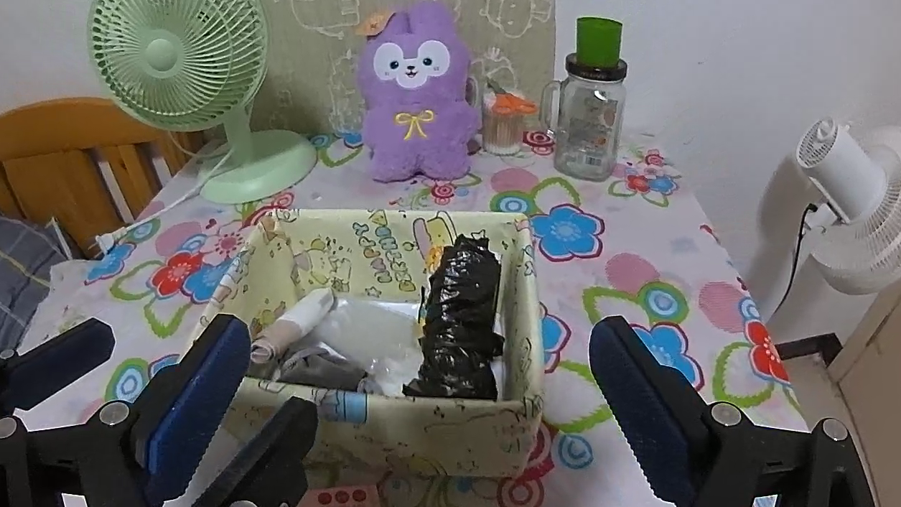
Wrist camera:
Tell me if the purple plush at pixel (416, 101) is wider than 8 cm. yes
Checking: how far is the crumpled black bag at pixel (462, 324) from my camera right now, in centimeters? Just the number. 25.0
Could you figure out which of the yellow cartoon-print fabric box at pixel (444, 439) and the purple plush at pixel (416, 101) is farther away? purple plush
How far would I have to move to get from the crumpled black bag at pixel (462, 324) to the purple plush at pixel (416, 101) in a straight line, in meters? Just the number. 0.311
